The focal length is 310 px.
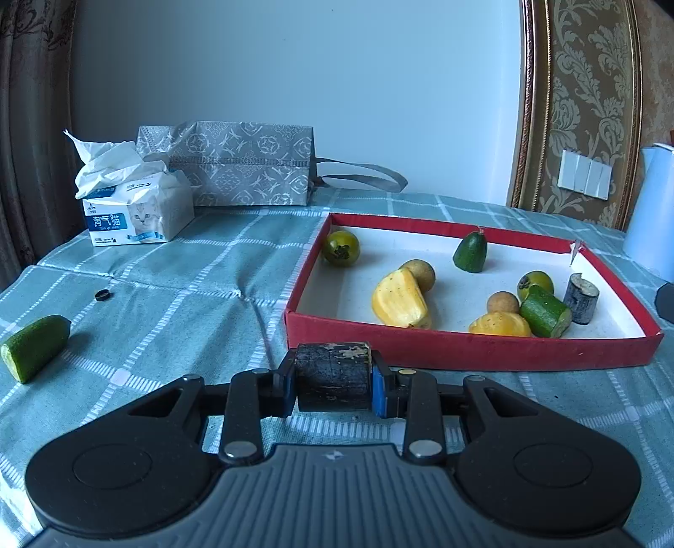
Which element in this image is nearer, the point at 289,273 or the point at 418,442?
the point at 418,442

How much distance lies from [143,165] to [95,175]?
73mm

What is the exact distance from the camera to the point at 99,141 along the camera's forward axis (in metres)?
0.701

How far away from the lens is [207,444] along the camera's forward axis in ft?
0.440

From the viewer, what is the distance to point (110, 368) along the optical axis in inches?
6.75

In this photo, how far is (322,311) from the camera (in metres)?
0.235

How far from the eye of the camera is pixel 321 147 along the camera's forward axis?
27.34 inches

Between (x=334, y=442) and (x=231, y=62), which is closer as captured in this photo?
(x=334, y=442)

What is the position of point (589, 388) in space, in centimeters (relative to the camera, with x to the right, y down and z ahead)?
(18.5, 7.8, 16.1)

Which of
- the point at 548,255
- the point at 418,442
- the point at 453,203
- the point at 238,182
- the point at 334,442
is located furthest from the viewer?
the point at 453,203

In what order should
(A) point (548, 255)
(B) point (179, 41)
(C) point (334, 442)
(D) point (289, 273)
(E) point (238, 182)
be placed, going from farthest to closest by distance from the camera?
(B) point (179, 41)
(E) point (238, 182)
(A) point (548, 255)
(D) point (289, 273)
(C) point (334, 442)

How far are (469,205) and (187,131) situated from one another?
48.8 centimetres

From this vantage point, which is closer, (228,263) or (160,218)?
(228,263)

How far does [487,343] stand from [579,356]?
3.18 inches

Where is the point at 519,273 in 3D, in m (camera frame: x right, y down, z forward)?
(0.199, -0.008, 0.298)

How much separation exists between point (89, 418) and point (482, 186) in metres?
0.821

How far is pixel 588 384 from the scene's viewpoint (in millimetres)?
164

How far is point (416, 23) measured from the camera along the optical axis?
0.517 metres

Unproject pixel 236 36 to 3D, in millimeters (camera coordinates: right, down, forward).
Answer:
(-235, -591, 564)

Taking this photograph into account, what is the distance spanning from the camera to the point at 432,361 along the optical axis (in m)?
0.180

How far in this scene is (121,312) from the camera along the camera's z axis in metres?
0.225

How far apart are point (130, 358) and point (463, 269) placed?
0.302m

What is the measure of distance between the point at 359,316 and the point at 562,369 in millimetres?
159
